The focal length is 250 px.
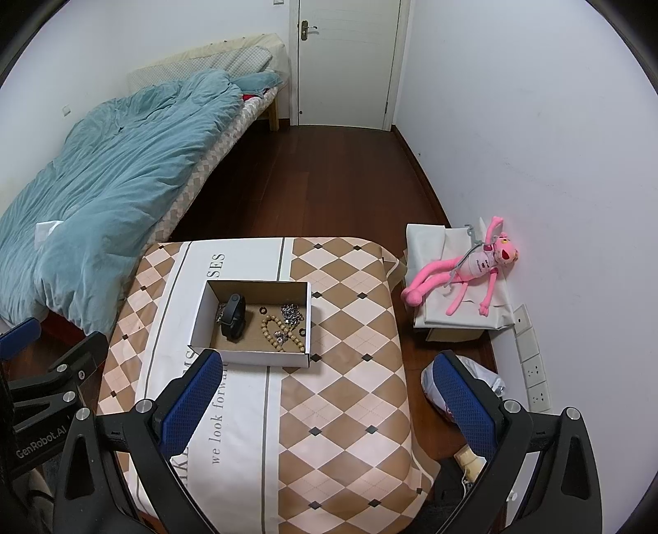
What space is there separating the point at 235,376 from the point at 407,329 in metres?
0.697

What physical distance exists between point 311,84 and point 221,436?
2338 mm

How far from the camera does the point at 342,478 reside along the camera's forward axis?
27.9 cm

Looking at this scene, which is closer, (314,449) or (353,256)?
(314,449)

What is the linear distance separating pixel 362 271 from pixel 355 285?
0.118 feet

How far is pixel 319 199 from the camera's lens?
1355 millimetres

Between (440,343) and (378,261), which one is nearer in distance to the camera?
(378,261)

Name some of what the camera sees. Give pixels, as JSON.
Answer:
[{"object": "walls", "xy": [534, 103]}]

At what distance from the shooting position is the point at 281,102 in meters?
1.820

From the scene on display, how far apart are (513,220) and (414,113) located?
4.280 ft

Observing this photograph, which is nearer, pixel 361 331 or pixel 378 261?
pixel 361 331

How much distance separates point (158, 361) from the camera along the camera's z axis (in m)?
0.365

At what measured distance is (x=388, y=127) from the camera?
202.4cm

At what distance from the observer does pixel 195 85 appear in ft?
3.564

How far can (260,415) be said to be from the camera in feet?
1.098

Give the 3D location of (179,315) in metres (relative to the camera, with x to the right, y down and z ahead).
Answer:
(-0.282, 0.069, 0.424)

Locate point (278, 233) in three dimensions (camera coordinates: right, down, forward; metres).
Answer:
(-0.235, -0.220, 1.192)

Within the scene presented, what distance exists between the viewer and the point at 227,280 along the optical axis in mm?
392
